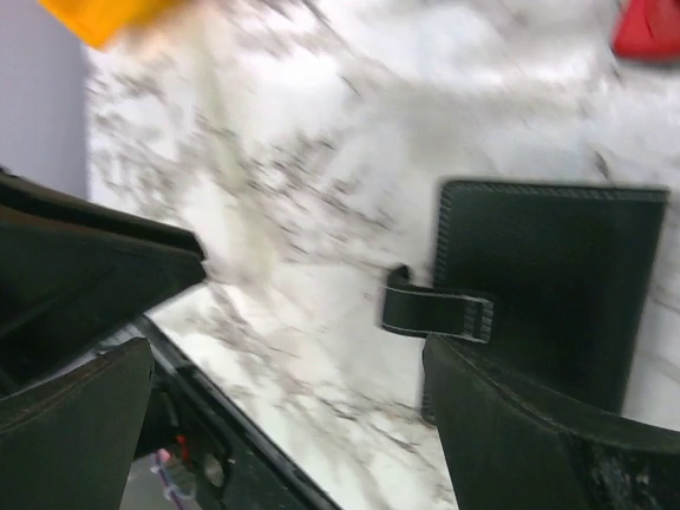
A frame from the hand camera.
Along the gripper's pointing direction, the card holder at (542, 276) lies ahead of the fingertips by 1.0 inches.
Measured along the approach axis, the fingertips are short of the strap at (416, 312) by 1.1 inches.
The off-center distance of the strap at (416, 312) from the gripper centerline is 2.0 inches right.
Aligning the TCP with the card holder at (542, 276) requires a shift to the right.
